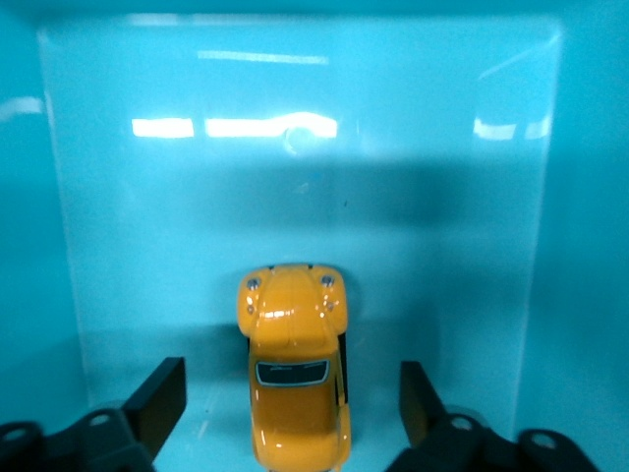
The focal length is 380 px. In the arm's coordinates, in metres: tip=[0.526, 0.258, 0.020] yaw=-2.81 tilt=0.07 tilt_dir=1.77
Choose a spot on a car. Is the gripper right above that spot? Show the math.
Car: at (295, 392)
Going straight down, the gripper lands at: (293, 384)
Gap right in the picture ≈ 0.001 m
Gap up in the picture ≈ 0.000 m
Picture right, in the arm's axes = (cos(yaw), sin(yaw)) = (cos(-2.81), sin(-2.81)) = (-0.946, -0.326)
Picture up, in the arm's axes = (-sin(yaw), cos(yaw)) = (0.326, -0.946)
Move = gap right × picture right + gap up × picture up = 0.001 × (-0.946, -0.326) + 0.000 × (0.326, -0.946) = (-0.001, 0.000) m
Target = tip + move = (0.526, 0.258) + (-0.001, 0.000) = (0.525, 0.258) m
Distance to move = √((-0.001)² + 0.000²) = 0.001 m
Lined up (within 0.02 m)? 0.001 < 0.02, so yes
